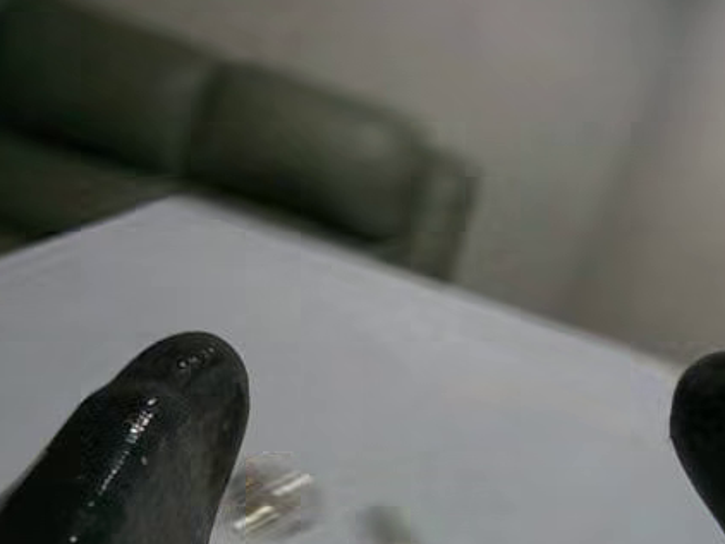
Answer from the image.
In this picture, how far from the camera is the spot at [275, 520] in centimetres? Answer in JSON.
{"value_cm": 28.9}

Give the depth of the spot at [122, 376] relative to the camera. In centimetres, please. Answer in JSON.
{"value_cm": 8.4}

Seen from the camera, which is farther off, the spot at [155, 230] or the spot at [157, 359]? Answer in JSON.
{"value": "spot at [155, 230]"}

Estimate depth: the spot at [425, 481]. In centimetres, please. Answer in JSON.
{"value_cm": 36.9}

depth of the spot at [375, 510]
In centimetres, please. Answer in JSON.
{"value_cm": 32.4}

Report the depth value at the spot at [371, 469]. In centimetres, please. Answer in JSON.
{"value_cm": 36.1}

